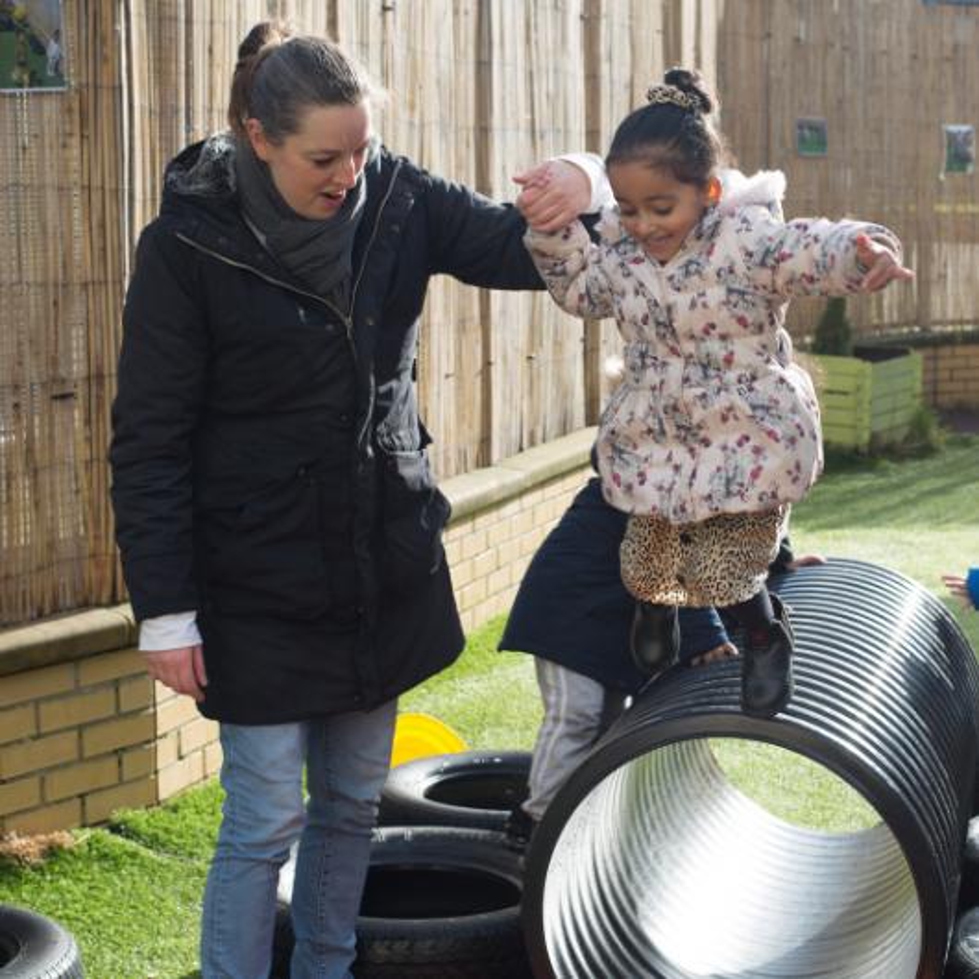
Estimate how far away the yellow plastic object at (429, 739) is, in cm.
614.1
